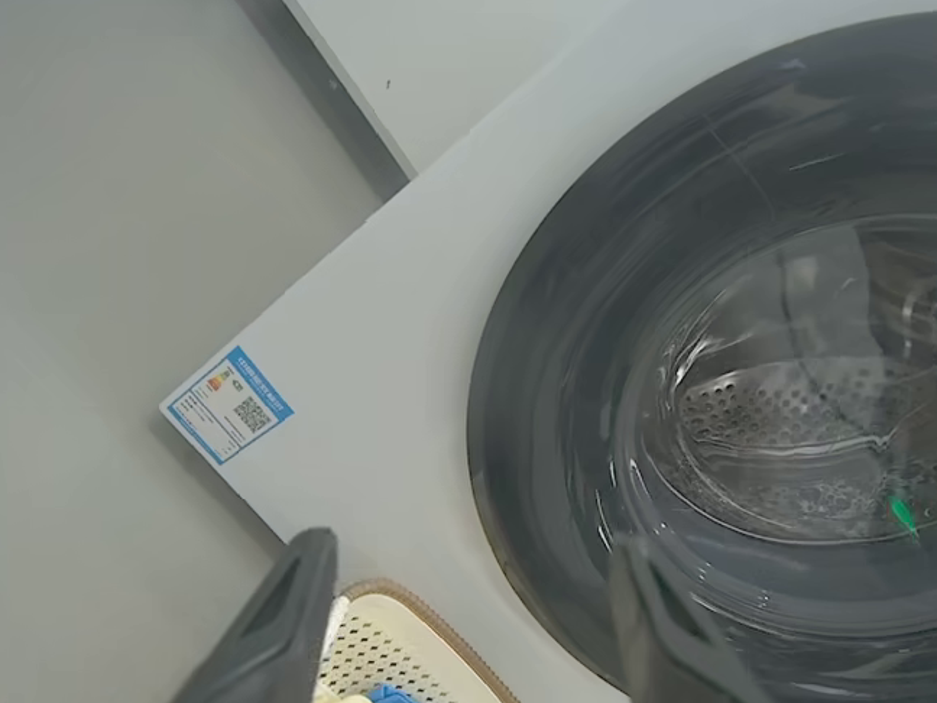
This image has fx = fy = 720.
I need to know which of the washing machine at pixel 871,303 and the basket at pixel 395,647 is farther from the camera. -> The basket.
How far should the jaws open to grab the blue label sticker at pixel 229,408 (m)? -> It's about 0.063m across.
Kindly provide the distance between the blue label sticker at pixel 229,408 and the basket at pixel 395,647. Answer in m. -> Roughly 0.239m in a straight line.
